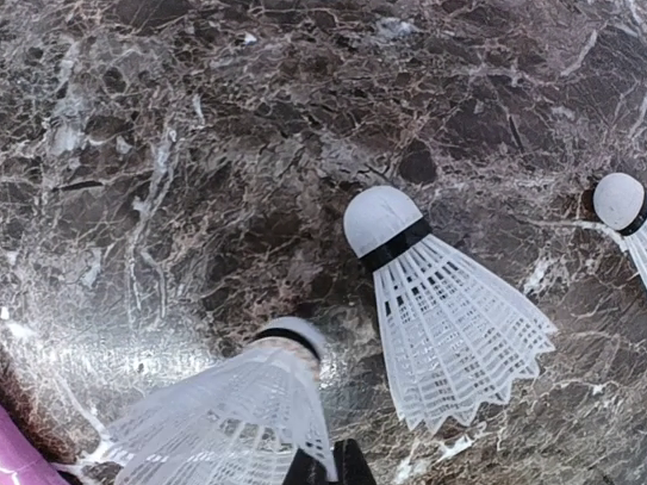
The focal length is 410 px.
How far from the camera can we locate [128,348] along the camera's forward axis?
14.3 centimetres

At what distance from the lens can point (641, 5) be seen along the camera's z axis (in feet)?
0.53

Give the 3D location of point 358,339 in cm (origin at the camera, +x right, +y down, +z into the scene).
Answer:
(1.4, 3.8, 15.8)

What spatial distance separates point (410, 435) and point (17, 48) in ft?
0.78

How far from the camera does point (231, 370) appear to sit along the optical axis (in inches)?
5.74

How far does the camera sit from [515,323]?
121 mm

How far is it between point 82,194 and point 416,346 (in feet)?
0.43

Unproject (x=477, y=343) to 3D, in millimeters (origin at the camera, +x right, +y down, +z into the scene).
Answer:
(49, 32, 122)

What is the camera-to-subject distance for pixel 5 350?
0.13m

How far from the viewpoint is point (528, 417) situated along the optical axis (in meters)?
0.18

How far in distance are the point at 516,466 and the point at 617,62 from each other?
22.7 centimetres

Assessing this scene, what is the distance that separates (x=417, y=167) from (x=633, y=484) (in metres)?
0.31

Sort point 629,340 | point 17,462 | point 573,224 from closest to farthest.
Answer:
point 17,462 < point 573,224 < point 629,340

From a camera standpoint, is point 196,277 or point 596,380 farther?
point 596,380

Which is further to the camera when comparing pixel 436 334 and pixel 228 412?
pixel 228 412

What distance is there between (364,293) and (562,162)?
11.0cm

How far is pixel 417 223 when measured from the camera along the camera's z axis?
0.418 ft

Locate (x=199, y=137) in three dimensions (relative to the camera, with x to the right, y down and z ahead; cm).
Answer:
(-4.4, -3.7, 13.7)

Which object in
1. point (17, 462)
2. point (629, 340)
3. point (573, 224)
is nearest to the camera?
point (17, 462)

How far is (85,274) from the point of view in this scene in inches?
5.37

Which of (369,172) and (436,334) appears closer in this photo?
(436,334)

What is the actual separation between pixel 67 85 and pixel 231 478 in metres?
0.18

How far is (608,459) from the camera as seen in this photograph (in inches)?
8.04
